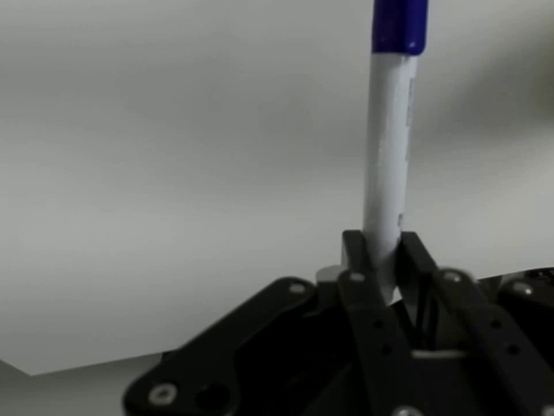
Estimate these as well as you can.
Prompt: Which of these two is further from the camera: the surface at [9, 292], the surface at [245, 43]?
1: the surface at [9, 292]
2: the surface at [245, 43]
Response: 1

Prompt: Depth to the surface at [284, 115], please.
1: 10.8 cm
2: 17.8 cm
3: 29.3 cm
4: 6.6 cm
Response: 3

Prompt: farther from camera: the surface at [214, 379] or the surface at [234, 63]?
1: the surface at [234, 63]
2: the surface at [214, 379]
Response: 1

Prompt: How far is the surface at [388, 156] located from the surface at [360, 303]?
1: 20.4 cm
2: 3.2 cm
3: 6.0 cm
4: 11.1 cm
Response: 3

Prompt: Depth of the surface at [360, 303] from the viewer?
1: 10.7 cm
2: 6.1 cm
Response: 1

